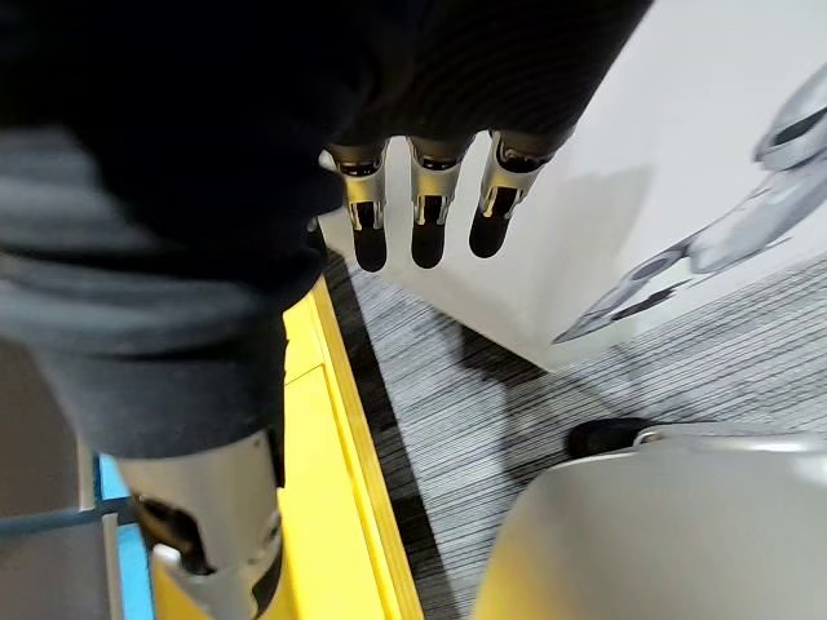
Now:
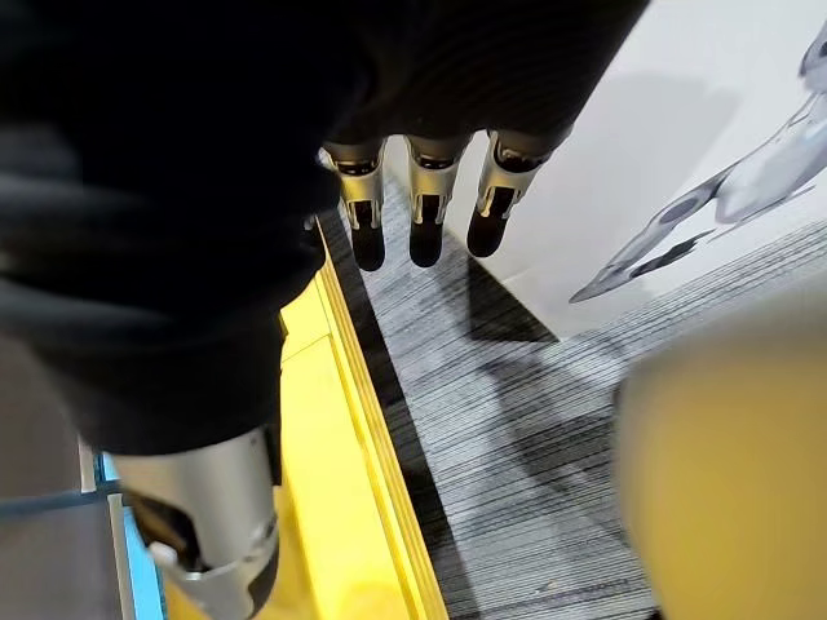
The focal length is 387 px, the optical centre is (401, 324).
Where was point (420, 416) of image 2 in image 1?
[412, 442]
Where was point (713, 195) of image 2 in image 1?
[683, 255]
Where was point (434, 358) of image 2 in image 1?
[427, 385]
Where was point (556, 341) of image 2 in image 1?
[545, 373]
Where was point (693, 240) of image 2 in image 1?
[671, 288]
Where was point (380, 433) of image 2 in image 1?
[369, 460]
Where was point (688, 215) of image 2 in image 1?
[659, 271]
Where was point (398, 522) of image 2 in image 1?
[385, 553]
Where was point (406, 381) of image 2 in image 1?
[399, 407]
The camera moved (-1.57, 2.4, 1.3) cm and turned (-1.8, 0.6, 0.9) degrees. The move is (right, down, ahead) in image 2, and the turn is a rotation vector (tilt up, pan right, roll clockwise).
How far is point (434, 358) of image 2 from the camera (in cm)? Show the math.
Same point in image 1: (427, 385)
Lens distortion: small
Without the rotation = (427, 385) rotated by (1.8, -0.6, -0.9) degrees = (424, 372)
Parallax in y = 372 - 358 = 14 px
Pixels from centre = 372 - 324 = 48 px
Depth = (focal length · move down - pixels from centre · move ahead) / parallax = (387 · 2.4 - 48 · 1.3) / 14 = (928.8 - 62.4) / 14 = 866.4 / 14 = 61.9 cm
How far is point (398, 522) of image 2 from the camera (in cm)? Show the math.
Same point in image 1: (385, 553)
Lens distortion: small
Without the rotation = (385, 553) rotated by (1.8, -0.6, -0.9) degrees = (385, 537)
Parallax in y = 537 - 522 = 15 px
Pixels from centre = 537 - 324 = 213 px
Depth = (focal length · move down - pixels from centre · move ahead) / parallax = (387 · 2.4 - 213 · 1.3) / 15 = (928.8 - 276.9) / 15 = 651.9 / 15 = 43.5 cm
